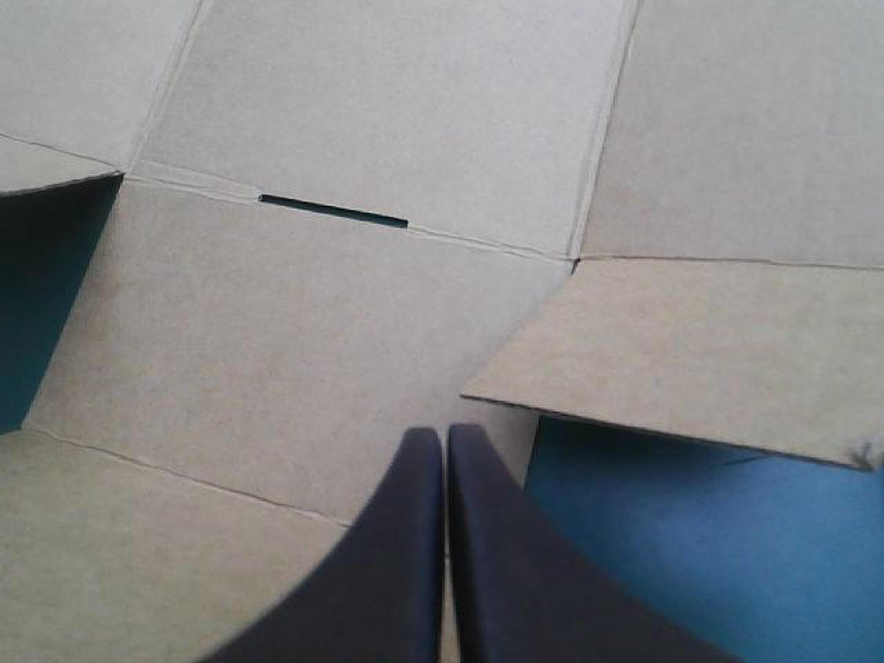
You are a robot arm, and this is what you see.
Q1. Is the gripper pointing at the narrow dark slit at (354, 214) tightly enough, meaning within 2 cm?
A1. No.

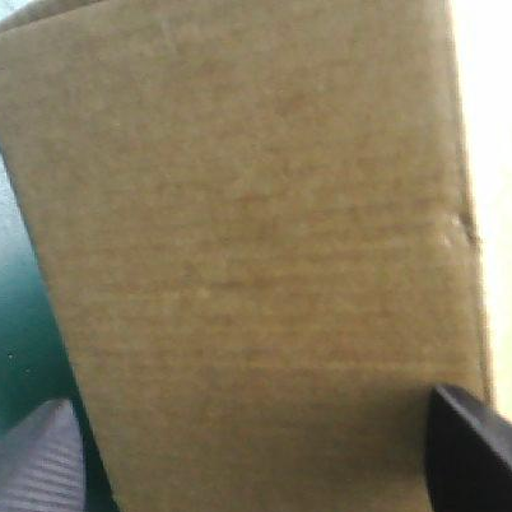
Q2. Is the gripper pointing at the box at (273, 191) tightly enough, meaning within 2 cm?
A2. No.

